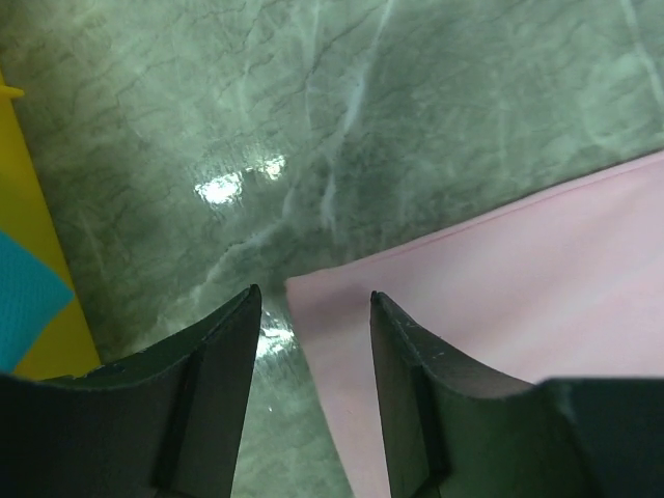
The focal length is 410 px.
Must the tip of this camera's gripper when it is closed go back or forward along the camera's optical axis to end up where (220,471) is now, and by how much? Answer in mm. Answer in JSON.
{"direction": "back", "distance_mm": 50}

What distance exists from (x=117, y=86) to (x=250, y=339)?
10.4 cm

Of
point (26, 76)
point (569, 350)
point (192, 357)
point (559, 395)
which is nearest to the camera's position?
point (559, 395)

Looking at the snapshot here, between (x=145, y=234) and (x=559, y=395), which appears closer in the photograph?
(x=559, y=395)

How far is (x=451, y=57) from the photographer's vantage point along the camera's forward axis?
15.1cm

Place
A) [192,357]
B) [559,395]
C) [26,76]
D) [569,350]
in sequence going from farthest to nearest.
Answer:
[569,350], [26,76], [192,357], [559,395]

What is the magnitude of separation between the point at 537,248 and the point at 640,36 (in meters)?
0.09

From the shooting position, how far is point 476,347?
0.596ft

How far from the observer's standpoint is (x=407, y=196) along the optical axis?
6.41 inches

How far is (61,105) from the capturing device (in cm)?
14.8

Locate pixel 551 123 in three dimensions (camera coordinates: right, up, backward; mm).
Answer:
(87, 50, -158)

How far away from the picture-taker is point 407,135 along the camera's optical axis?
0.515 feet

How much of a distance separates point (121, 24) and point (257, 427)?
0.17 metres

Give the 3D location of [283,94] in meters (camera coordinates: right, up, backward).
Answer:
(-0.017, 0.058, -0.151)

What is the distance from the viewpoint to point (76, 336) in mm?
155

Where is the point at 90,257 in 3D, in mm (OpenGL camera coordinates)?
(-97, -2, -163)

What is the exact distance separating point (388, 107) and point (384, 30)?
27mm

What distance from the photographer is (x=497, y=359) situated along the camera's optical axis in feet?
0.60

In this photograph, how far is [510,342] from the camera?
0.18 metres

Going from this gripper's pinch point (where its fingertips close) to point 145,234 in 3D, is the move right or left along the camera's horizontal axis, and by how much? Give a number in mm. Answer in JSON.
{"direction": "left", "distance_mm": 68}

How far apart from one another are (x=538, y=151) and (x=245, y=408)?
0.14 meters

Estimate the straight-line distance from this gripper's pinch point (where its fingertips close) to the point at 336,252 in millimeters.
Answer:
26

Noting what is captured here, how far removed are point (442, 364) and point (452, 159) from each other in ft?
0.34

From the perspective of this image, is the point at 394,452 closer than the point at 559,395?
No

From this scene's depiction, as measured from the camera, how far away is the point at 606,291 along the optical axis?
6.99 inches

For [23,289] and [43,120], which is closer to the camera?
[23,289]

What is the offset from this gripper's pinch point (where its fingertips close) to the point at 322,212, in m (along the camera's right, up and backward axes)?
(0.003, 0.033, -0.014)
